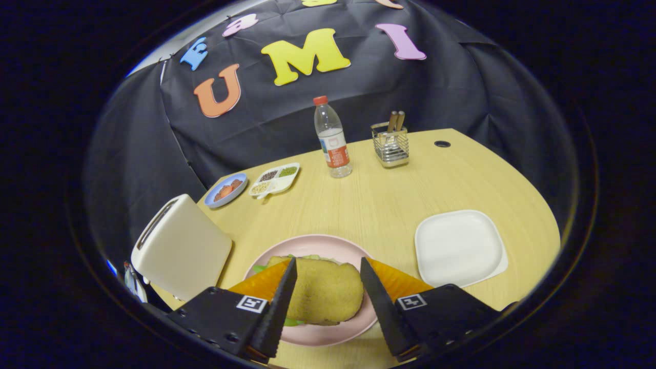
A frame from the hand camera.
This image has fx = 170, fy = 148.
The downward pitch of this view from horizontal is 34°.
